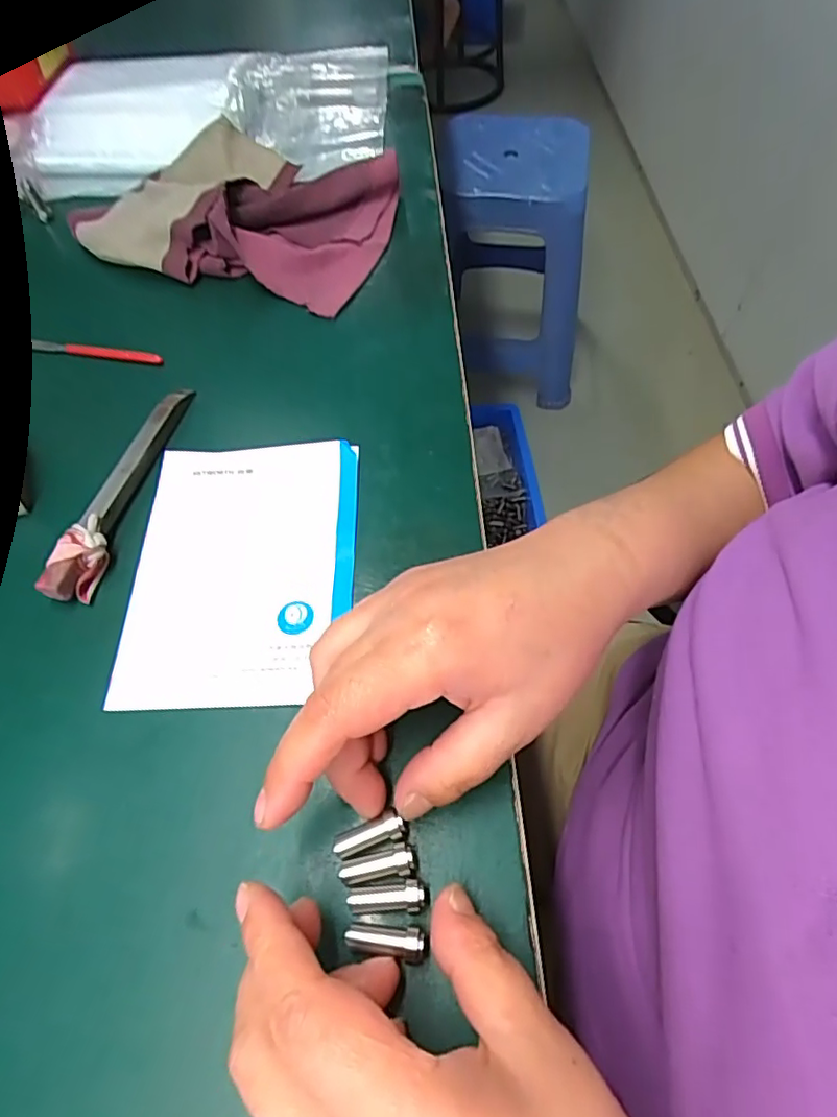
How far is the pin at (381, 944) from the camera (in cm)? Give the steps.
Opposite edges: (344, 941), (428, 946)
Physical size ≈ 2.9 cm
Size in the image = √((428 − 344)² + (946 − 941)²) = 84 px
Focal length ≈ 610 px
Depth = focal length × physical size ÷ size in the image = 610 × 2.9 ÷ 84 = 21.1 cm
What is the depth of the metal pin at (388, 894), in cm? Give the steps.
Opposite edges: (346, 900), (429, 895)
Physical size ≈ 2.9 cm
Size in the image = √((429 − 346)² + (900 − 895)²) = 83 px
Depth = focal length × physical size ÷ size in the image = 610 × 2.9 ÷ 83 = 21.3 cm
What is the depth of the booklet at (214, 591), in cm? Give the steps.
Opposite edges: (229, 451), (229, 708)
Physical size ≈ 12.3 cm
Size in the image = 708 − 451 = 257 px
Depth = focal length × physical size ÷ size in the image = 610 × 12.3 ÷ 257 = 29.2 cm
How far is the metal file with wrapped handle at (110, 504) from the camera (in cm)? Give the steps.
Opposite edges: (171, 393), (61, 602)
Physical size ≈ 12.2 cm
Size in the image = √((171 − 61)² + (602 − 393)²) = 236 px
Depth = focal length × physical size ÷ size in the image = 610 × 12.2 ÷ 236 = 31.5 cm
